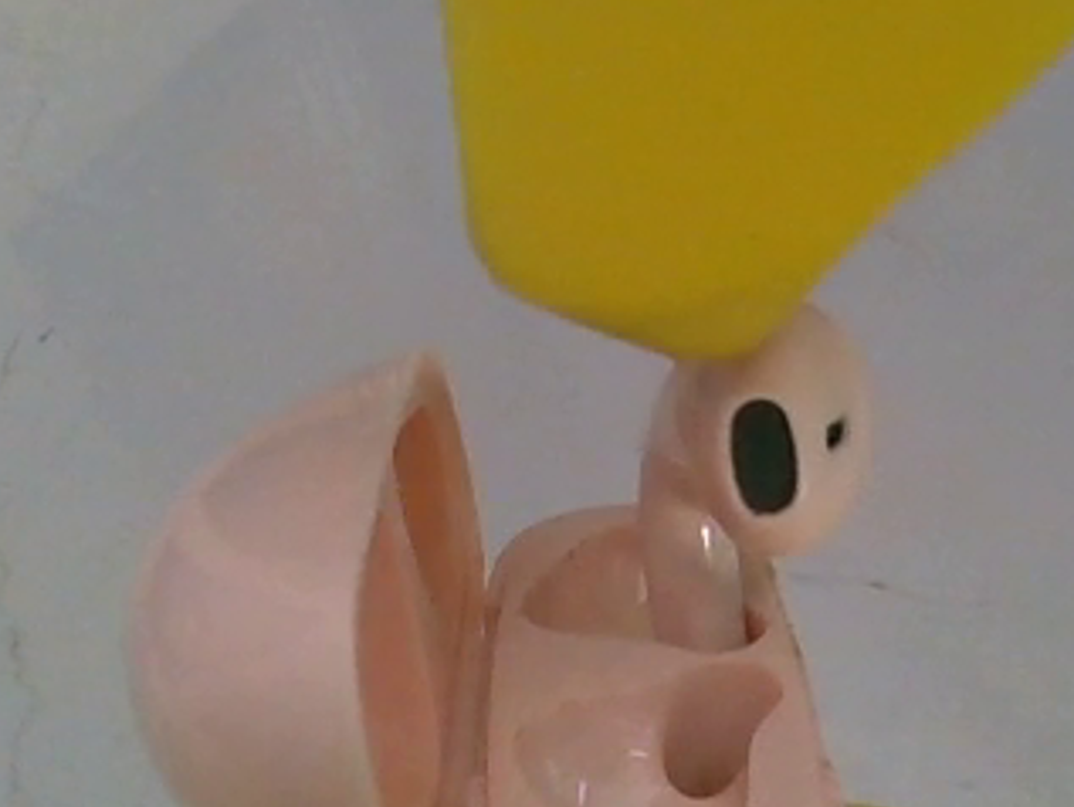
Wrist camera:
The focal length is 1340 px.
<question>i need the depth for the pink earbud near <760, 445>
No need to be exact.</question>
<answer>7 centimeters, roughly.</answer>
